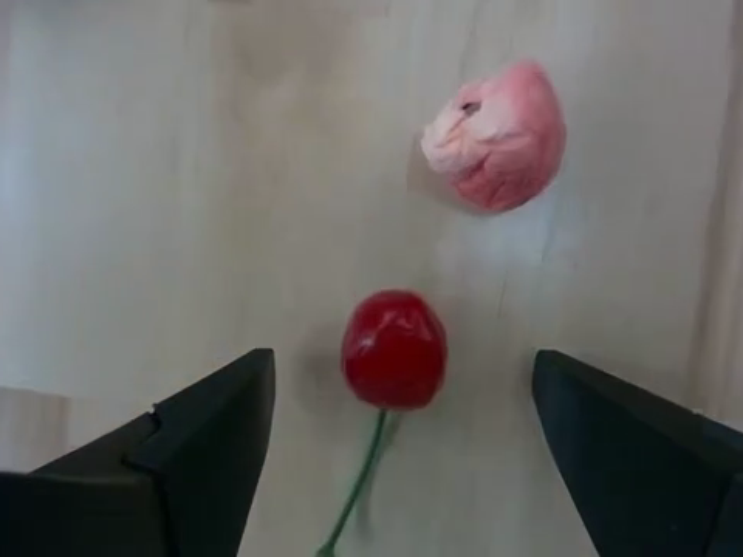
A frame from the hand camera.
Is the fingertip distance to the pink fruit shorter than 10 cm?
Yes

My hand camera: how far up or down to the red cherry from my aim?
Around 1 cm up, I think.

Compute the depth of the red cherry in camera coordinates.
I'd estimate 10 cm.

